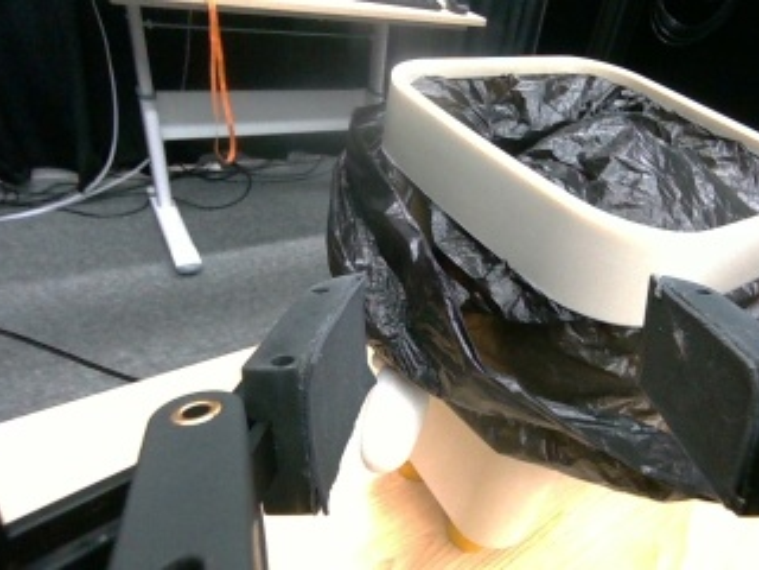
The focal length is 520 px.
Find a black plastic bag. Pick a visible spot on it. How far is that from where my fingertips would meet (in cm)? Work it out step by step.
Where the fingertips would meet: at (498, 320), depth ≈ 11.4 cm
Black plastic bag: at (527, 364), depth ≈ 19.5 cm
Ahead = object depth − fingertip depth = 19.5 − 11.4 = 8.1 cm
Right of the fingertips ≈ 1.8 cm
Down from the fingertips ≈ 2.2 cm
Distance = √(ahead² + right² + down²) = √(8.1² + 1.8² + 2.2²) = 8.6 cm
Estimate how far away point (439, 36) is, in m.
2.12
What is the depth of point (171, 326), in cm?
130.9
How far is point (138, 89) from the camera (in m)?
1.44
